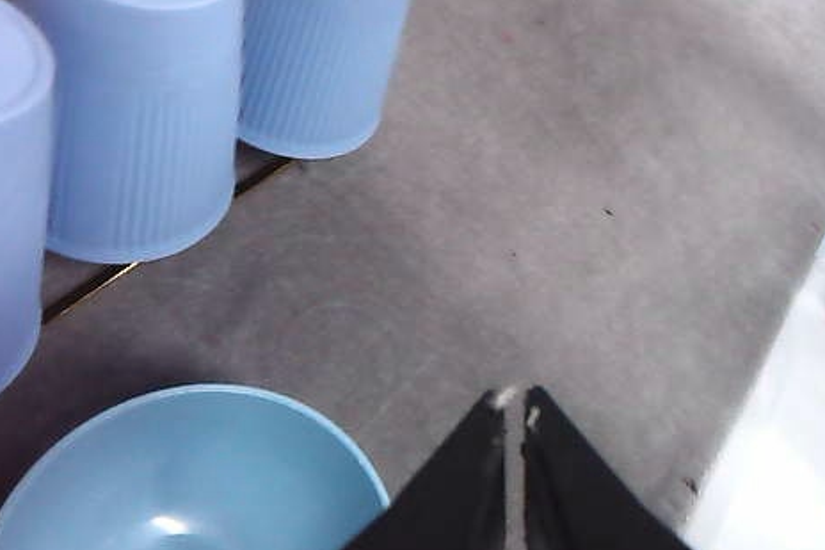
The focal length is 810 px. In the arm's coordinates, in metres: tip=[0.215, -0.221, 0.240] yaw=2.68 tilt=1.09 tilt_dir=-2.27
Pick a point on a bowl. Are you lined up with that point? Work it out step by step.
Bowl: pixel (164, 524)
Spot straight below the gripper: below the picture
Offset right in the picture ~ -0.042 m
Offset up in the picture ~ 0.043 m
Picture right, in the arm's axes = (cos(yaw), sin(yaw)) = (cos(2.68), sin(2.68)) = (-0.895, 0.445)
Picture up, in the arm's axes = (-sin(yaw), cos(yaw)) = (-0.445, -0.895)
Move = offset right * picture right + offset up * picture up = -0.042 * (-0.895, 0.445) + 0.043 * (-0.445, -0.895) = (0.018, -0.057) m
Goal = tip + move = (0.215, -0.221) + (0.018, -0.057) = (0.233, -0.278) m
Length of the move = sqrt(0.018**2 + (-0.057)**2) = 0.060 m
Lined up (within 0.02 m)? 0.060 >= 0.02, so no
